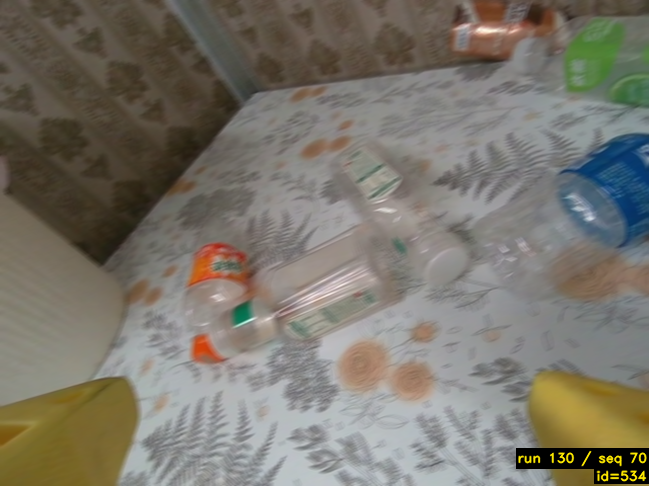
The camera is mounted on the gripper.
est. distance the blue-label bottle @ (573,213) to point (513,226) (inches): 1.3
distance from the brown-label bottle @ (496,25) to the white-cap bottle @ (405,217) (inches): 10.5
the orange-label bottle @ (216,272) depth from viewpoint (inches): 15.2
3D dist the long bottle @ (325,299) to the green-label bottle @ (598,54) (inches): 11.8
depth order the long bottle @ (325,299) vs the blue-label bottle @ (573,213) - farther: long bottle
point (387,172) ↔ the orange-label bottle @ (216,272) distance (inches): 7.4
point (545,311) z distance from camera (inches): 10.5
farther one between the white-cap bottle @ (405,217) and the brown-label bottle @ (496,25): brown-label bottle
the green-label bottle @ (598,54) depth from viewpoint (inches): 12.7
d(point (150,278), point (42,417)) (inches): 19.7
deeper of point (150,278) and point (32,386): point (150,278)
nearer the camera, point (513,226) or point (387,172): point (513,226)
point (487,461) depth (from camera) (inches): 9.1
